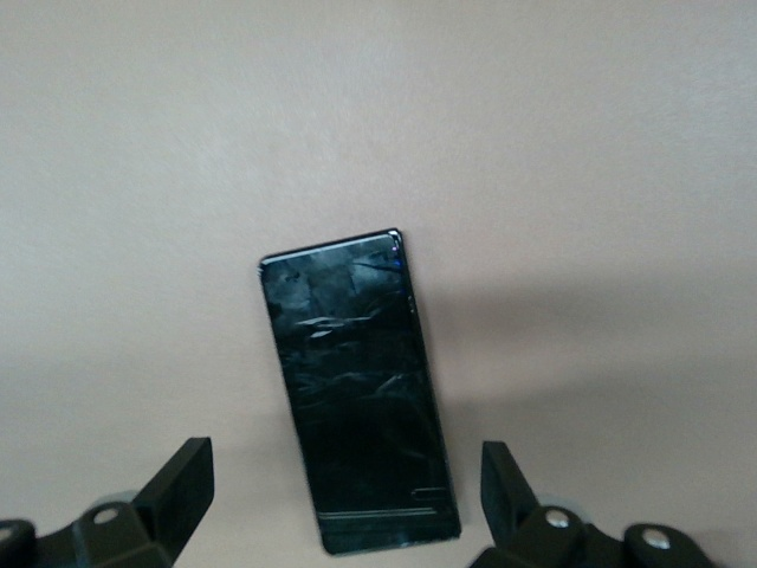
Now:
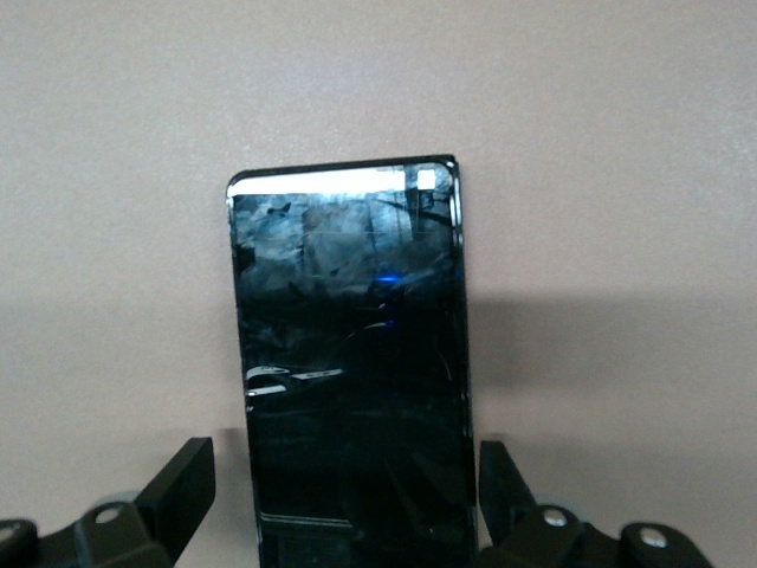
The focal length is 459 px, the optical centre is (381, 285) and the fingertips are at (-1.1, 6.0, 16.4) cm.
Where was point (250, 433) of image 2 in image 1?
[294, 420]
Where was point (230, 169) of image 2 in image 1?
[257, 253]
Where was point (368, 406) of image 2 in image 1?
[367, 392]
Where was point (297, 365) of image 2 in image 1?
[317, 373]
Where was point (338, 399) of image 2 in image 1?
[347, 390]
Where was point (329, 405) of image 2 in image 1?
[342, 395]
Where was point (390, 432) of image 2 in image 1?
[383, 408]
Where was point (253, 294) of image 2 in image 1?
[284, 332]
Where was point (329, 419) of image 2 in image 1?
[344, 404]
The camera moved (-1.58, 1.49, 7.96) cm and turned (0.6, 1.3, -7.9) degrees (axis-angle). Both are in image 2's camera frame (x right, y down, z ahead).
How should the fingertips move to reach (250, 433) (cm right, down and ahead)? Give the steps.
Same point in image 1: (294, 420)
Lens distortion: small
With the camera's turn undone = (294, 420) rotated by (-0.6, -1.3, 7.9) degrees = (265, 412)
Parallax in y = 412 - 433 = -21 px
Pixels from centre = 412 - 285 = 127 px
Depth = (focal length * move down - pixels from centre * move ahead) / parallax = (459 * 1.49 - 127 * 7.96) / (-21) = (683.91 - 1010.92) / (-21) = -327.01 / (-21) = 15.6 cm
Right of the camera = (x - centre x) * depth / focal length = (250 - 381) * 15.6 / 459 = -4.5 cm
Down from the camera = (y - centre y) * depth / focal length = (433 - 285) * 15.6 / 459 = 5.0 cm
From the fingertips = (right, down, depth) - fingertips = (-4.5, 5.0, 15.6) - (-1.1, 6.0, 16.4) = (-3.4, -1.0, -0.8) cm
Would closing now pinch that exact spot? maybe
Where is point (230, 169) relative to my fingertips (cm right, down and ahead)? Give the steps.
Same point in image 1: (257, 253)
Lens distortion: small
With the camera's turn undone = (257, 253) rotated by (-0.6, -1.3, 7.9) degrees = (251, 240)
Parallax in y = 240 - 169 = 71 px
Pixels from centre = 240 - 285 = -45 px
Depth = (focal length * move down - pixels from centre * move ahead) / parallax = (459 * 1.49 - (-45) * 7.96) / 71 = (683.91 - (-358.2)) / 71 = 1042.11 / 71 = 14.7 cm
Right of the camera = (x - centre x) * depth / focal length = (230 - 381) * 14.7 / 459 = -4.8 cm
Down from the camera = (y - centre y) * depth / focal length = (169 - 285) * 14.7 / 459 = -3.7 cm
From the fingertips = (right, down, depth) - fingertips = (-4.8, -3.7, 14.7) - (-1.1, 6.0, 16.4) = (-3.7, -9.7, -1.7) cm
Would closing now pinch that exact spot? no
